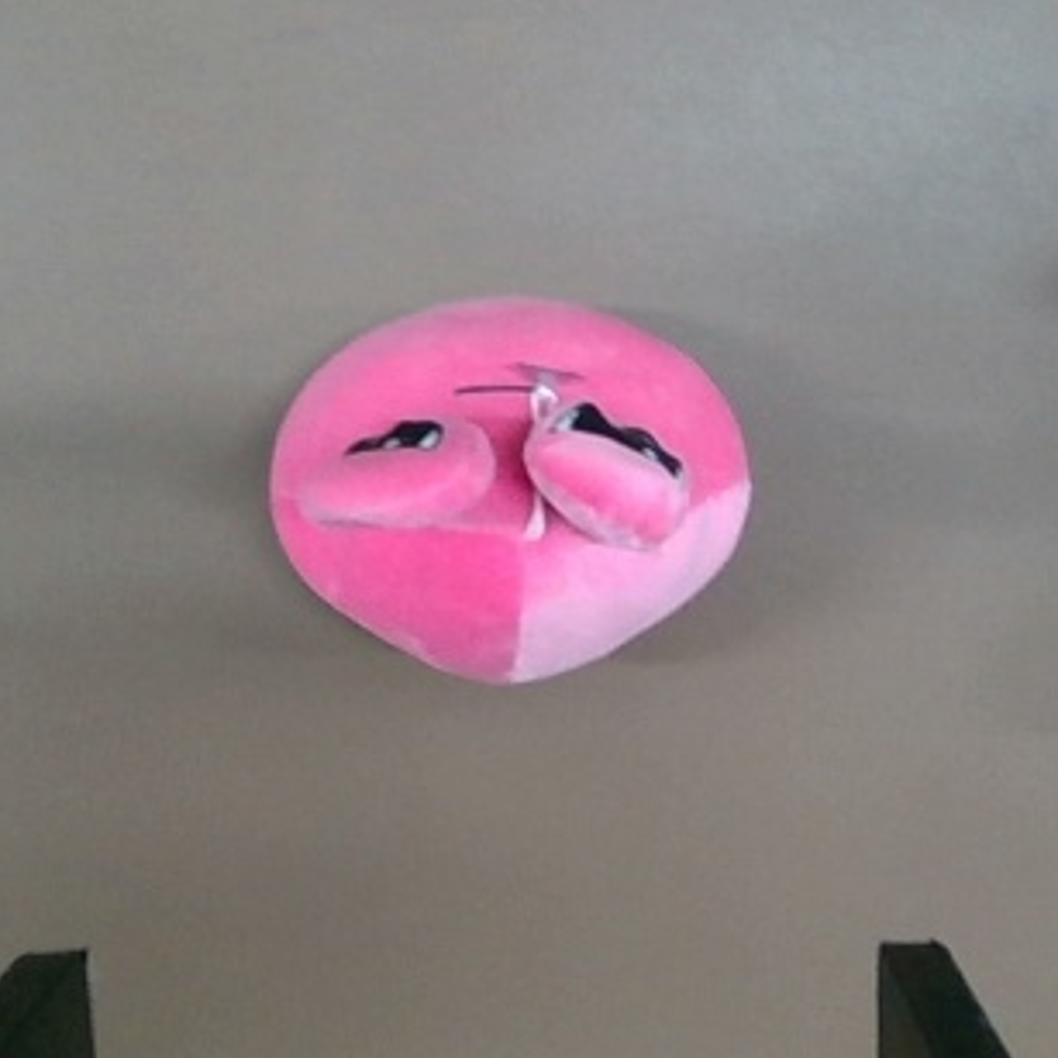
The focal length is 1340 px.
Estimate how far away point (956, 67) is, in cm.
56.8
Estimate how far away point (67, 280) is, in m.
0.604
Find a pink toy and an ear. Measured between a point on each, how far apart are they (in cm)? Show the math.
Pink toy: at (508, 477), depth ≈ 45.2 cm
Ear: at (408, 477), depth ≈ 40.9 cm
Offset across the image ≈ 2.8 cm
Depth offset = 45.2 − 40.9 = 4.3 cm
Total distance = √(offset across the image² + depth offset²) = √(2.8² + 4.3²) = 5.1 cm
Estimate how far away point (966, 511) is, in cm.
60.2
